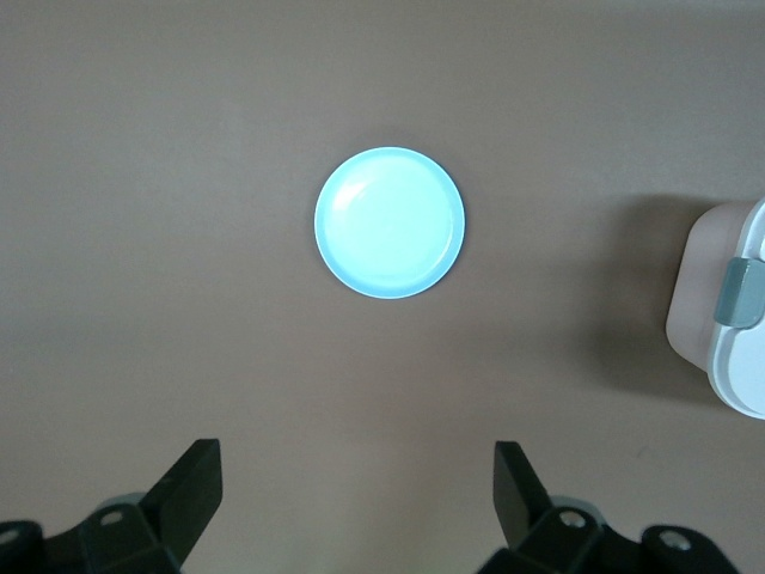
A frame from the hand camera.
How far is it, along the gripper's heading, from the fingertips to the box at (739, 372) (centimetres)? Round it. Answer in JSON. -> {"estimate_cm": 27}
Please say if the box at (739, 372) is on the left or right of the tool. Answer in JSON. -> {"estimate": "right"}
